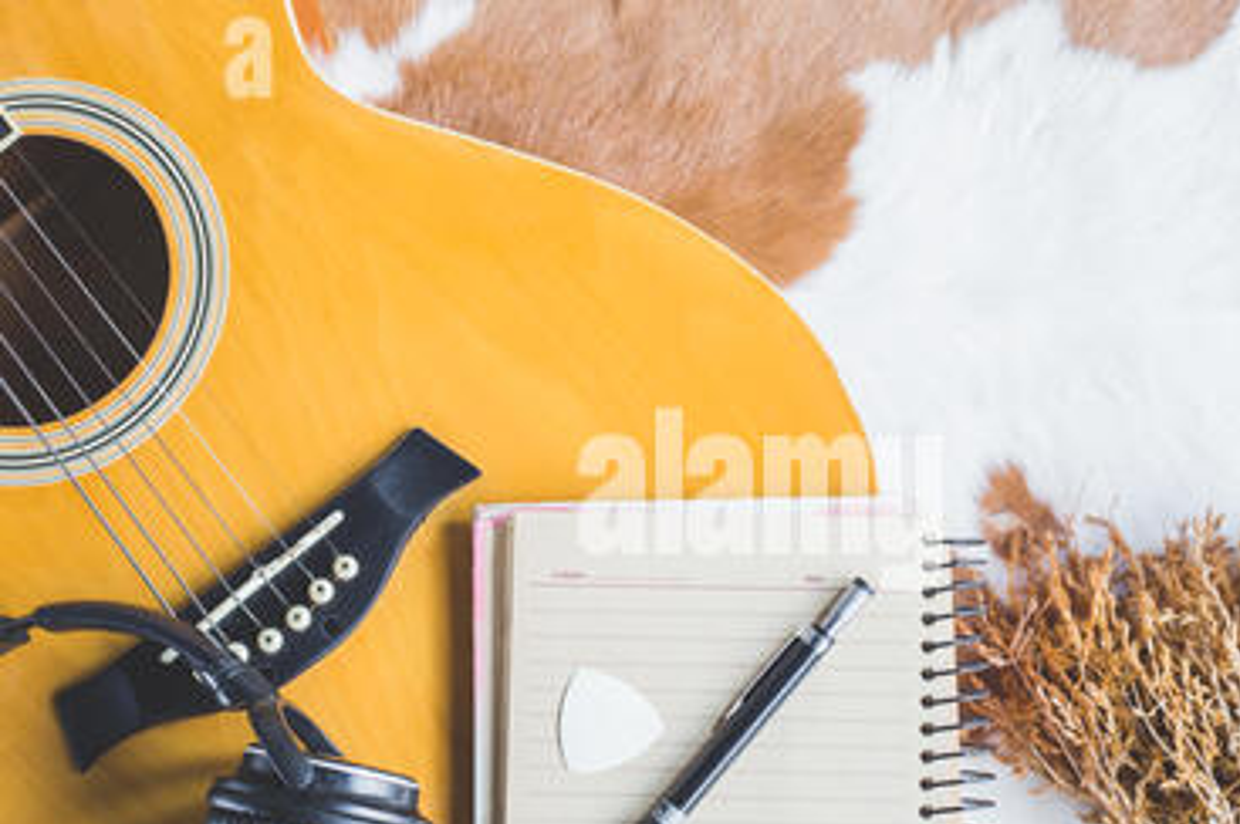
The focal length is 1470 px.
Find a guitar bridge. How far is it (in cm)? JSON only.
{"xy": [265, 606], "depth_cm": 45.2}
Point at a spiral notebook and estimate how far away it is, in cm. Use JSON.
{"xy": [782, 822], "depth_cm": 46.4}
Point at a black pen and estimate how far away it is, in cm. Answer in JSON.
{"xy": [711, 761], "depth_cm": 45.7}
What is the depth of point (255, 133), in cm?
46.6
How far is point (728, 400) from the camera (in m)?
0.471
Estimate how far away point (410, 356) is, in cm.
46.5
